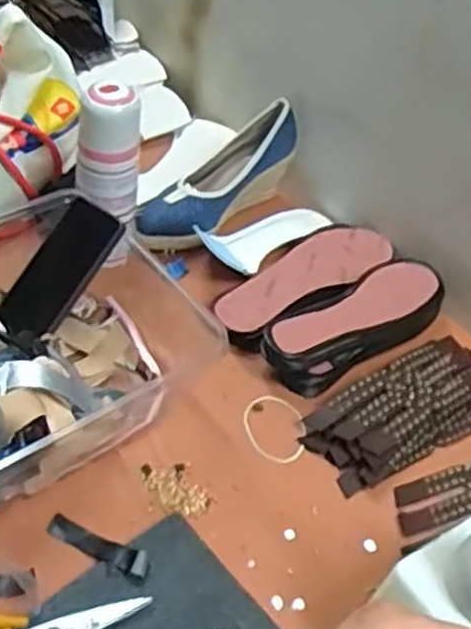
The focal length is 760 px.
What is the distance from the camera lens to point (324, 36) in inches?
35.78

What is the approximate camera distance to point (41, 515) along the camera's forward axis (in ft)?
2.045

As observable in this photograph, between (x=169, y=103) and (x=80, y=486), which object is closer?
(x=80, y=486)

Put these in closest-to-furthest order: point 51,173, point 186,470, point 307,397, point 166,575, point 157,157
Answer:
1. point 166,575
2. point 186,470
3. point 307,397
4. point 51,173
5. point 157,157

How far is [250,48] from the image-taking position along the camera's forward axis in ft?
3.189

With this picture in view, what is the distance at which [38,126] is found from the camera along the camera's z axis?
843 millimetres

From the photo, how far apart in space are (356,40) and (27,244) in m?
0.445

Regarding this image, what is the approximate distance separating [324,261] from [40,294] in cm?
32.4

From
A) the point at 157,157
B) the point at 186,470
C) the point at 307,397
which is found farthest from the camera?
the point at 157,157

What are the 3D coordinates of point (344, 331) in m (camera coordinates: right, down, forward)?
(0.107, 0.016, 0.767)

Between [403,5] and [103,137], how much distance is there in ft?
1.130

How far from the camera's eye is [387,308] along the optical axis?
0.792 m

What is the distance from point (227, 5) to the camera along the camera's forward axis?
0.940m

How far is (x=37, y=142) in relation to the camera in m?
0.836

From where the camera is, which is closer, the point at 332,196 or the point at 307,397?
the point at 307,397

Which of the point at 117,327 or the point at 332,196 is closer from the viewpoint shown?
the point at 117,327

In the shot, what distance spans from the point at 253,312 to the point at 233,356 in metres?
0.052

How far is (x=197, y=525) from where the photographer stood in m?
0.649

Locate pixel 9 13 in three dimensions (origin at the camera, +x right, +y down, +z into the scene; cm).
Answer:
(-25.3, -33.7, 82.5)

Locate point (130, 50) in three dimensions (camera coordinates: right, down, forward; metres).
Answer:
(-0.148, -0.372, 1.054)

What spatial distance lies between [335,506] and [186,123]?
0.563 metres

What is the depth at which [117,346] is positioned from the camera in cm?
74.0

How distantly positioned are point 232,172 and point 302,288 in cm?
16.9
